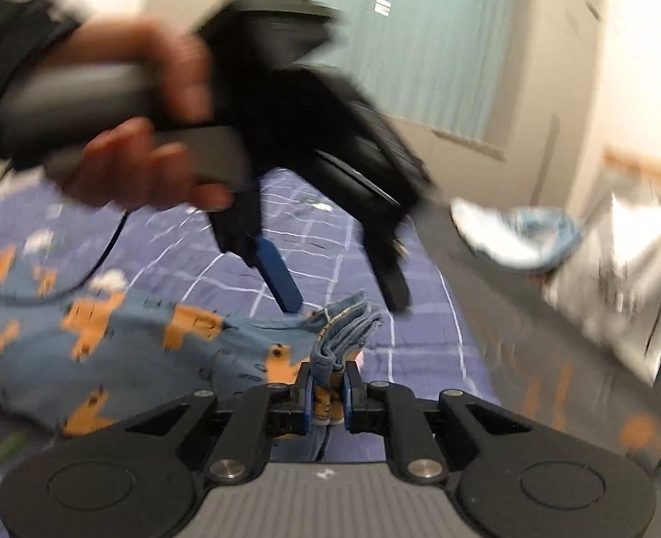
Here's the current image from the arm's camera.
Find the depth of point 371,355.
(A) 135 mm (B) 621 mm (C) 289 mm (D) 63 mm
C
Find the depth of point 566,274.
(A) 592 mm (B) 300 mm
A
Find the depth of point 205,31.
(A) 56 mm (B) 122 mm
B
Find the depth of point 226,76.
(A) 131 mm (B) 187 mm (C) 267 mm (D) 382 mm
A
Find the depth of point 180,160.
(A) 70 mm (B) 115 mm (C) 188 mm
B
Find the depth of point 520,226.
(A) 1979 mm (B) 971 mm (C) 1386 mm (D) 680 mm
B
